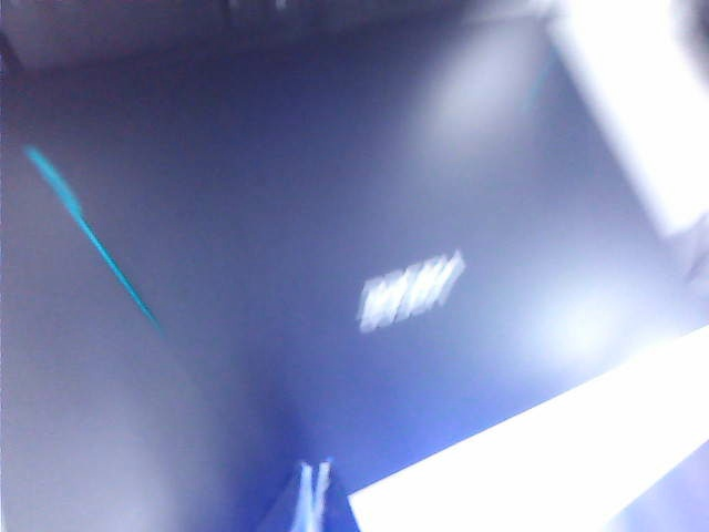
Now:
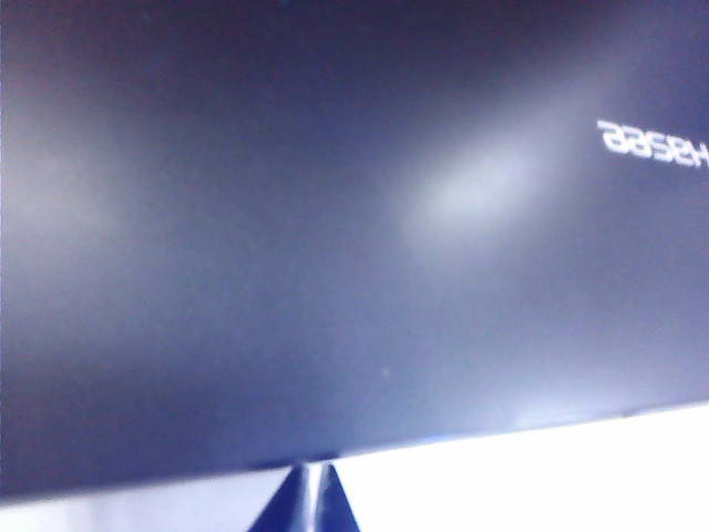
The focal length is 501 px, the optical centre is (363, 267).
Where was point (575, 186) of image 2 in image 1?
[345, 348]
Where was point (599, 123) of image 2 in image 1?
[364, 291]
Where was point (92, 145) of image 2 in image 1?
[85, 446]
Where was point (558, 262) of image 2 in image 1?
[334, 405]
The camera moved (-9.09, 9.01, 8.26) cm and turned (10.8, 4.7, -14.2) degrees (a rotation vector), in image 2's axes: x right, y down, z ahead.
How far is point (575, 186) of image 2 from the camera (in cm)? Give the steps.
Match in image 1: (345, 348)
Lens distortion: small
Without the rotation = (345, 348) rotated by (-10.8, -4.7, 14.2) degrees = (269, 437)
Disparity in x = 269 - 575 = -306 px
Pixels from centre = 269 - 363 = -94 px
Depth = (focal length * move right - pixels from centre * move ahead) / disparity = (501 * (-9.09) - (-94) * 8.26) / (-306) = (-4554.09 - (-776.44)) / (-306) = -3777.65 / (-306) = 12.3 cm
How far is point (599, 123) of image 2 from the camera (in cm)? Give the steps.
Match in image 1: (364, 291)
Lens distortion: small
Without the rotation = (364, 291) rotated by (-10.8, -4.7, 14.2) degrees = (305, 381)
Disparity in x = 305 - 599 = -294 px
Pixels from centre = 305 - 363 = -58 px
Depth = (focal length * move right - pixels from centre * move ahead) / disparity = (501 * (-9.09) - (-58) * 8.26) / (-294) = (-4554.09 - (-479.08)) / (-294) = -4075.01 / (-294) = 13.9 cm
